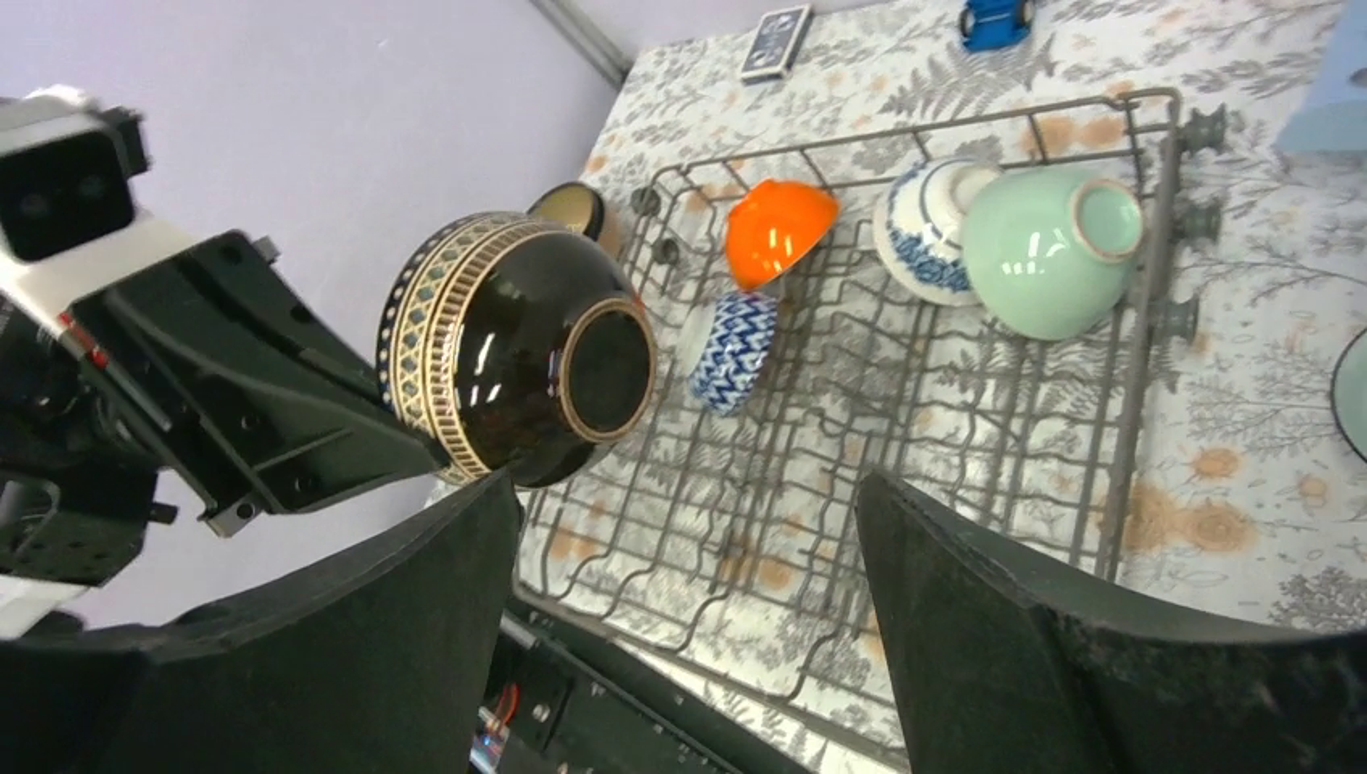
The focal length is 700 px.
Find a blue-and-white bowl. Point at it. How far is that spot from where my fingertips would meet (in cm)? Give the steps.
Where the fingertips would meet: pixel (686, 481), depth ≈ 14.9 cm
Blue-and-white bowl: pixel (922, 205), depth ≈ 48.8 cm
Forward = object depth − fingertip depth = 48.8 − 14.9 = 33.9 cm
Right of the fingertips ≈ 16.4 cm
Down from the fingertips ≈ -15.1 cm
Straight-line distance = √(forward² + right² + down²) = √(33.9² + 16.4² + (-15.1)²) = 40.6 cm
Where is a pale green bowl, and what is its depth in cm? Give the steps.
Pixel: (1051, 234)
Edge pixels: (963, 222), (1131, 278)
Span in pixels = √((1131 − 963)² + (278 − 222)²) = 177 px
Actual span ≈ 10.6 cm
Distance = focal length × actual span ÷ span in pixels = 700 × 10.6 ÷ 177 = 41.9 cm
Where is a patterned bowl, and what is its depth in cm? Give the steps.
Pixel: (515, 350)
Edge pixels: (428, 238), (596, 459)
Span in pixels = √((596 − 428)² + (459 − 238)²) = 278 px
Actual span ≈ 9.8 cm
Distance = focal length × actual span ÷ span in pixels = 700 × 9.8 ÷ 278 = 24.7 cm
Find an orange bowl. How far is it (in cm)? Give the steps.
Pixel: (785, 213)
Edge pixels: (730, 270), (813, 187)
Span in pixels = √((813 − 730)² + (270 − 187)²) = 117 px
Actual span ≈ 10.0 cm
Distance = focal length × actual span ÷ span in pixels = 700 × 10.0 ÷ 117 = 59.8 cm
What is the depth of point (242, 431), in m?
0.254
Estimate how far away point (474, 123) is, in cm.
89.5
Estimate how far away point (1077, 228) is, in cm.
40.9
